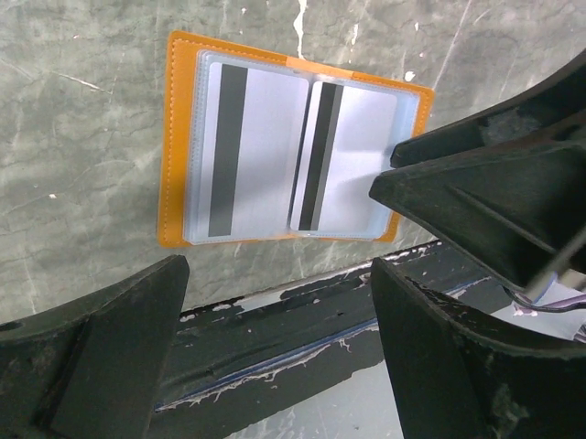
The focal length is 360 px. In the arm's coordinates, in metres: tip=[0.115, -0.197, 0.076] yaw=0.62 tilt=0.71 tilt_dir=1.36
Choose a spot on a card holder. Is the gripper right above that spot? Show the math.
Card holder: at (179, 137)
Where the gripper would land: (238, 219)
Error right in the image: about -0.024 m
Error up in the image: about 0.045 m
Image right, in the arm's axes = (cos(yaw), sin(yaw)) = (cos(0.62), sin(0.62)) = (0.814, 0.581)
Image up, in the arm's axes = (-sin(yaw), cos(yaw)) = (-0.581, 0.814)
Move = error right * image right + error up * image up = -0.024 * (0.814, 0.581) + 0.045 * (-0.581, 0.814) = (-0.046, 0.023) m
New position = tip + move = (0.115, -0.197) + (-0.046, 0.023) = (0.069, -0.174) m
Distance to move = sqrt((-0.046)^2 + 0.023^2) = 0.051 m
Lined up (within 0.02 m)? 0.051 >= 0.02, so no
